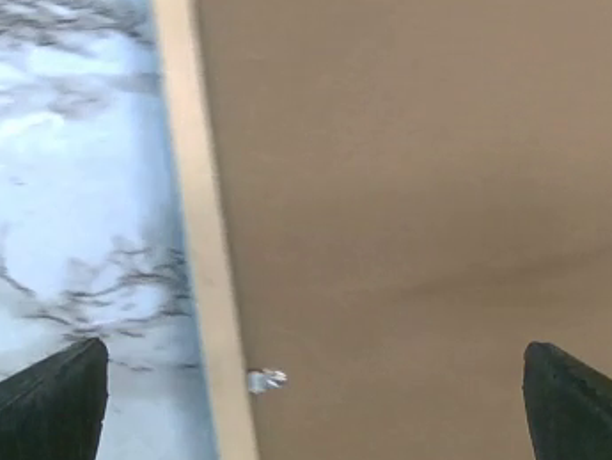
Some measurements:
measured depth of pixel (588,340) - 0.31m
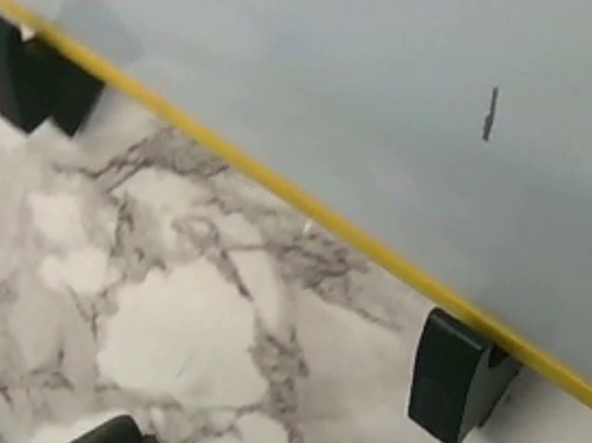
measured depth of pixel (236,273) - 0.23m
